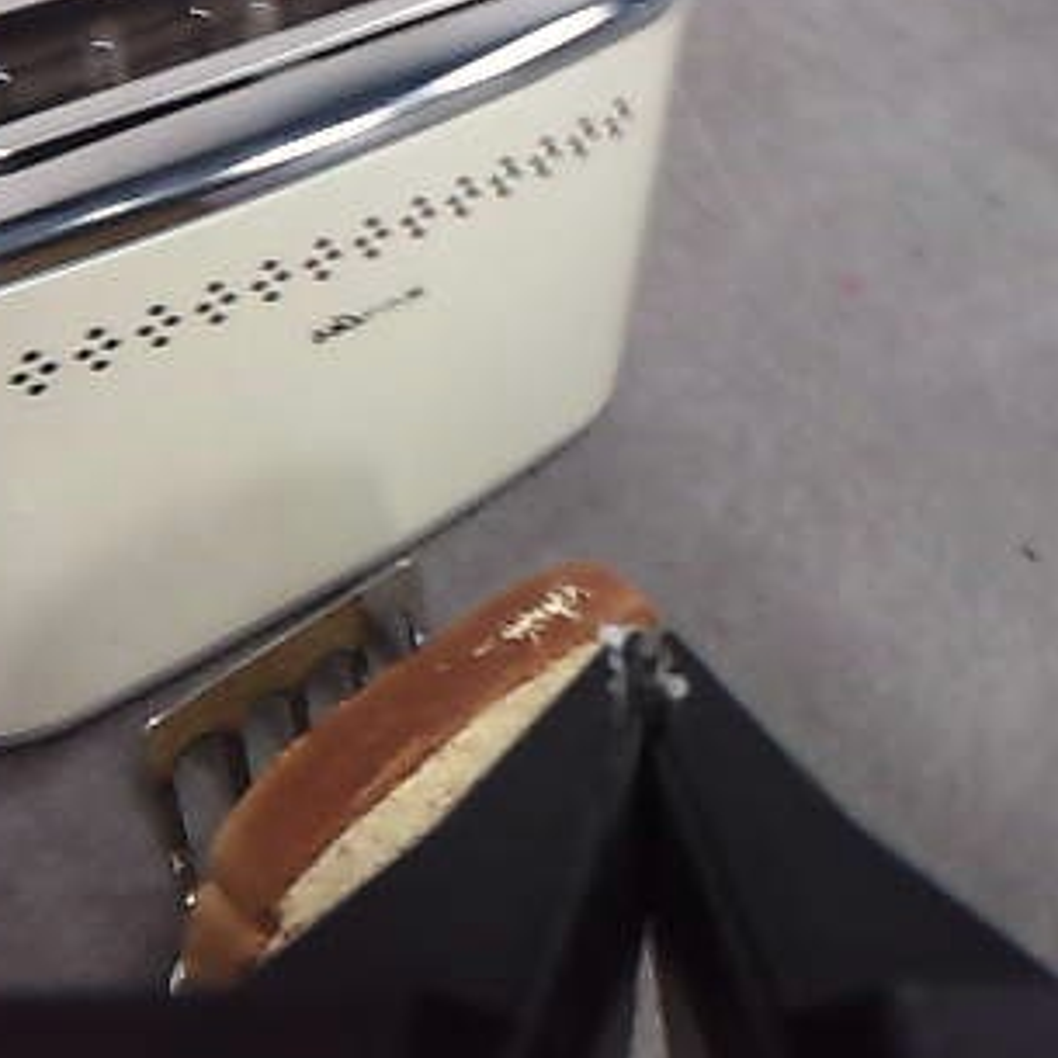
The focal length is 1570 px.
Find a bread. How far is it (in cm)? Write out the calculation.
Location: (376, 775)
Edge pixels: (189, 924), (620, 579)
Size in the image = √((620 − 189)² + (924 − 579)²) = 552 px
Physical size ≈ 10.1 cm
Distance from the camera = focal length × physical size / size in the image = 1570 × 10.1 / 552 = 28.7 cm
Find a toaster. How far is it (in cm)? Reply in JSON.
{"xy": [126, 178], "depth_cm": 31.0}
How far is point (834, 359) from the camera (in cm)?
56.7
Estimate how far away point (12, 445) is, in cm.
32.8
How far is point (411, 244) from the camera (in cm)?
37.0
